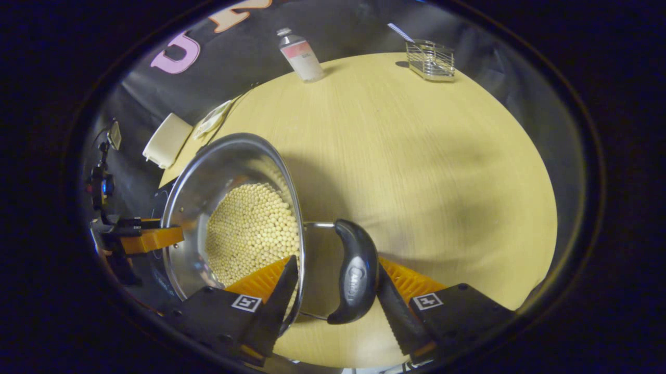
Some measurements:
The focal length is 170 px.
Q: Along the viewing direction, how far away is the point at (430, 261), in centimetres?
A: 12.7 centimetres
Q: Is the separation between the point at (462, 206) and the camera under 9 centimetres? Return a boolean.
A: false
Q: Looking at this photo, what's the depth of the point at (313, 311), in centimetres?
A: 13.7 centimetres
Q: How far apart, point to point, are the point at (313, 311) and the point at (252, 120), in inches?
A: 16.6 inches
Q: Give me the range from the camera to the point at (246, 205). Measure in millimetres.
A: 218 millimetres
